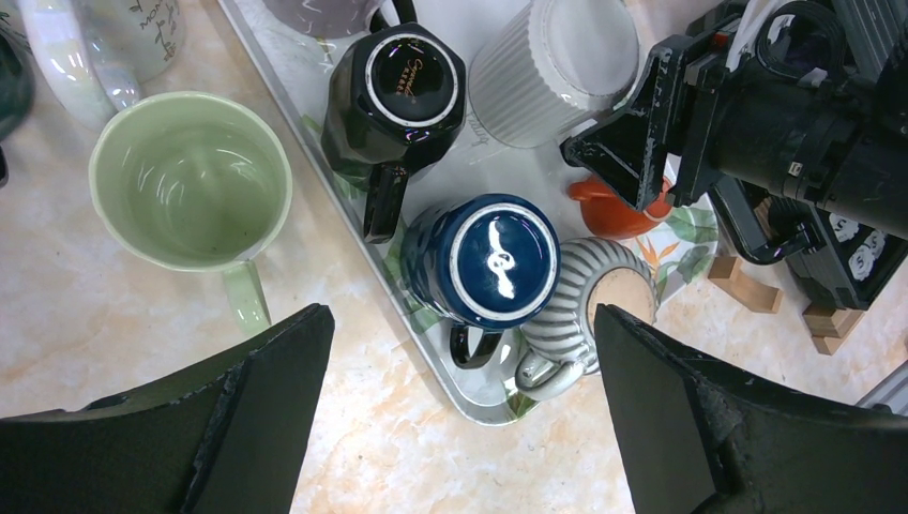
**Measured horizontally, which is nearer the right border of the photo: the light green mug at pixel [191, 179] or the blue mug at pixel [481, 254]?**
The blue mug

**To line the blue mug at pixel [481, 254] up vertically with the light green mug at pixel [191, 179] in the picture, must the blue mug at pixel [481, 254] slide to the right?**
No

